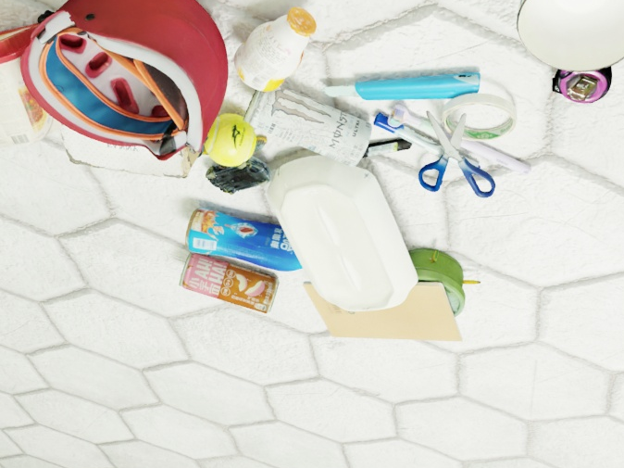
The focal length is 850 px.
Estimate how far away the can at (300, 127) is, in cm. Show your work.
Edges: (248, 105), (369, 143)
True span: about 15.1 cm
Apparent span = sqrt((369 - 248)^2 + (143 - 105)^2) = 127 px
Depth = focal length * true span / apparent span = 850 * 15.1 / 127 = 101.1 cm
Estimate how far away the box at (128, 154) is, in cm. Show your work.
Edges: (61, 142), (192, 165)
True span: about 16.9 cm
Apparent span = sqrt((192 - 61)^2 + (165 - 142)^2) = 133 px
Depth = focal length * true span / apparent span = 850 * 16.9 / 133 = 108.0 cm
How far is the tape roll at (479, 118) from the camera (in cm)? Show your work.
Edges: (441, 112), (515, 119)
True span: about 8.5 cm
Apparent span = sqrt((515 - 441)^2 + (119 - 112)^2) = 74 px
Depth = focal length * true span / apparent span = 850 * 8.5 / 74 = 97.6 cm
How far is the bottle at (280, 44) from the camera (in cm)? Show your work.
Edges: (242, 82), (311, 14)
True span: about 10.5 cm
Apparent span = sqrt((311 - 242)^2 + (82 - 14)^2) = 97 px
Depth = focal length * true span / apparent span = 850 * 10.5 / 97 = 92.0 cm
